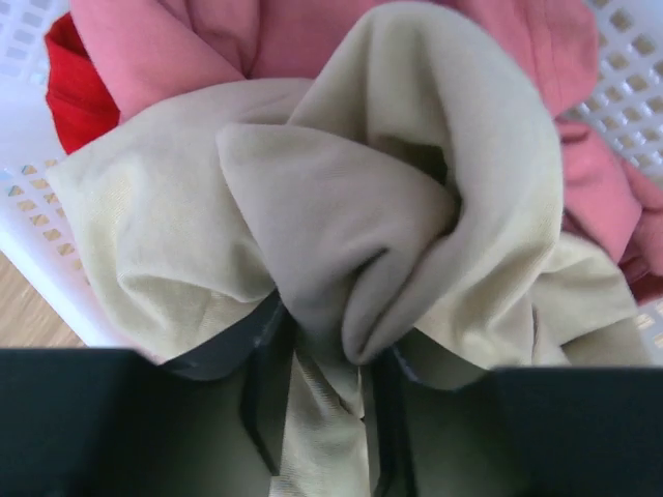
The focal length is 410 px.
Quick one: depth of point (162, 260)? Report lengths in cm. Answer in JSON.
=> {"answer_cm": 12.6}
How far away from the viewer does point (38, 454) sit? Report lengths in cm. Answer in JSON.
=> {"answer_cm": 3.0}
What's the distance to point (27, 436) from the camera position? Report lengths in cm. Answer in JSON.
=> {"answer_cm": 3.1}
